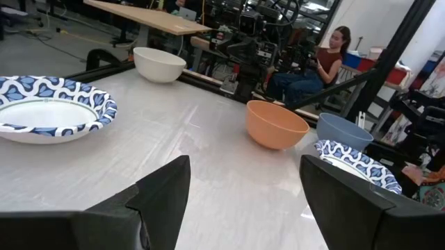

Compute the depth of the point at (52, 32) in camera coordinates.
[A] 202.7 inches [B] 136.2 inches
B

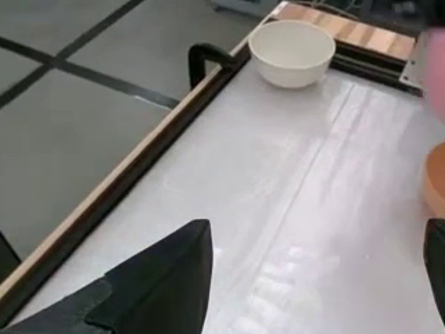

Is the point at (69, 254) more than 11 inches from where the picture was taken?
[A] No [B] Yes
B

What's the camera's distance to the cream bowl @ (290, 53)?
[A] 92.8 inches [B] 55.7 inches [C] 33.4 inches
C

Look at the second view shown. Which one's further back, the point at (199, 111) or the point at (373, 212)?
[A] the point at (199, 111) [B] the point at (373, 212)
A

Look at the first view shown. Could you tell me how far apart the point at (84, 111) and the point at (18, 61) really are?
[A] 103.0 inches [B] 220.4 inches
A

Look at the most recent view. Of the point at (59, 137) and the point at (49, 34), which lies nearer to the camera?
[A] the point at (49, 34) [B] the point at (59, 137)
B

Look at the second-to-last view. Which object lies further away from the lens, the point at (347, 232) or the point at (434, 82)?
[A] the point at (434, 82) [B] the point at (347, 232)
A

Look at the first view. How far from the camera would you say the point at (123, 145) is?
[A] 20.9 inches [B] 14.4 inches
B

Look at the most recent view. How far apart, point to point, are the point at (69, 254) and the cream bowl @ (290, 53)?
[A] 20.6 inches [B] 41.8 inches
A

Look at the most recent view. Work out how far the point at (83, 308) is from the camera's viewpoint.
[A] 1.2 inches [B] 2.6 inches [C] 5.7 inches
B

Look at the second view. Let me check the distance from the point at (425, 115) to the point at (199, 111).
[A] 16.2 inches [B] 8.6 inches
A

